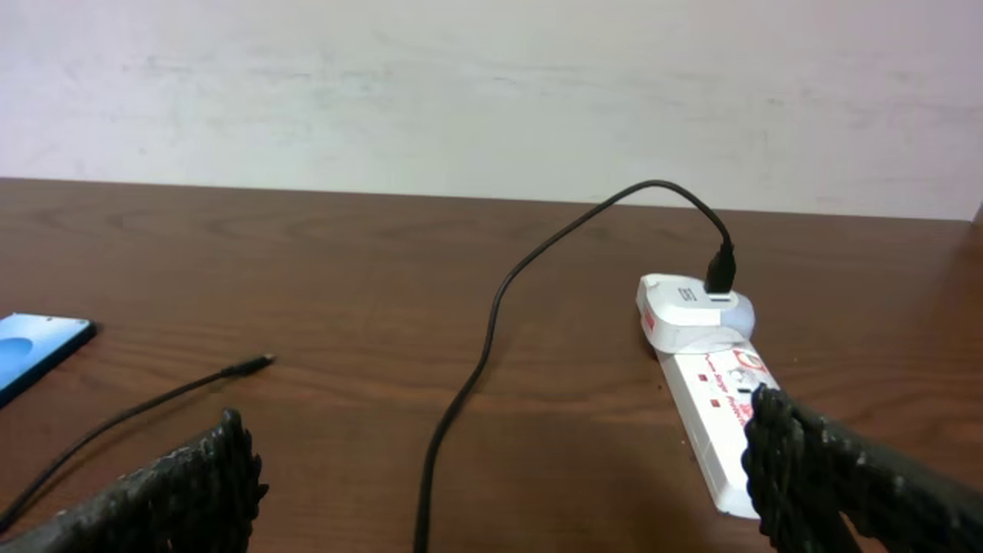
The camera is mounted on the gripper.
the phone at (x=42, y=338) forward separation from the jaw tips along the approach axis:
23.2 centimeters
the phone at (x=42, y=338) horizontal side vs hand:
Left
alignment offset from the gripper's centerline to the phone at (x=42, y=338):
32.4 centimeters left, 12.0 centimeters down
